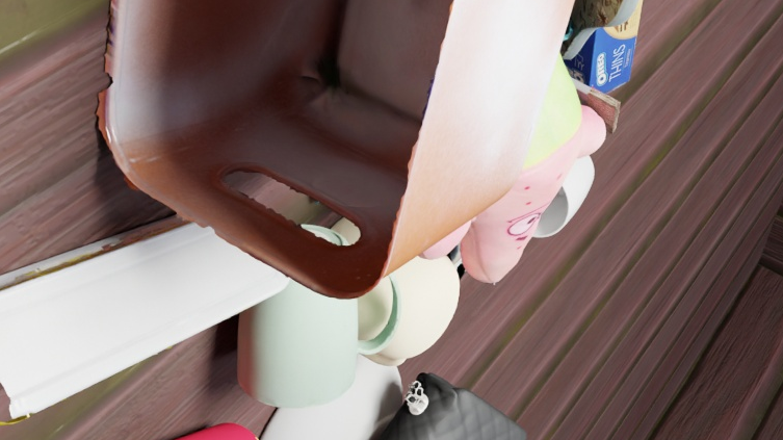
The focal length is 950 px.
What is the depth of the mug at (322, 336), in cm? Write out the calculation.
Edge pixels: (238, 330), (395, 330)
True span: about 10.8 cm
Span in pixels = 395 - 238 = 157 px
Distance from the camera = focal length * true span / span in pixels = 950 * 10.8 / 157 = 65.4 cm
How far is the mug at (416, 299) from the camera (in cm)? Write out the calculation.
Edge pixels: (343, 218), (401, 364)
True span: about 12.2 cm
Span in pixels = sqrt((401 - 343)^2 + (364 - 218)^2) = 157 px
Distance from the camera = focal length * true span / span in pixels = 950 * 12.2 / 157 = 73.8 cm
